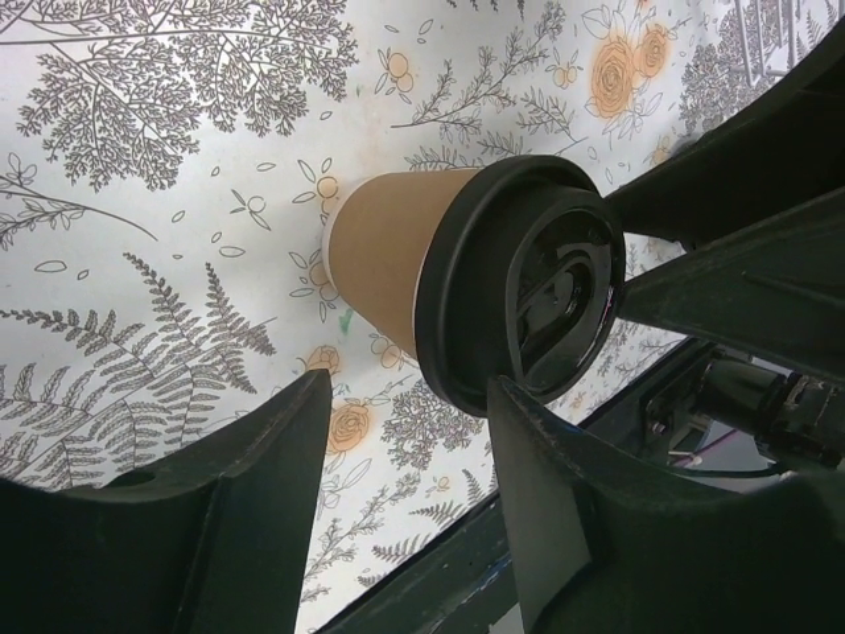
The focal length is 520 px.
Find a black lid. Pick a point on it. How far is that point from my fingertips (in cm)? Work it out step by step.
Where the fingertips would meet: pixel (407, 384), depth ≈ 14.9 cm
Black lid: pixel (523, 274), depth ≈ 14.7 cm
Ahead = object depth - fingertip depth = 14.7 - 14.9 = -0.2 cm
Right of the fingertips ≈ 3.3 cm
Down from the fingertips ≈ -3.2 cm
Total distance = √(ahead² + right² + down²) = √((-0.2)² + 3.3² + (-3.2)²) = 4.6 cm
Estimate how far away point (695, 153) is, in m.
0.19
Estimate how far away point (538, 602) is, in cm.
8.8
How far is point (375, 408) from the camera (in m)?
0.27
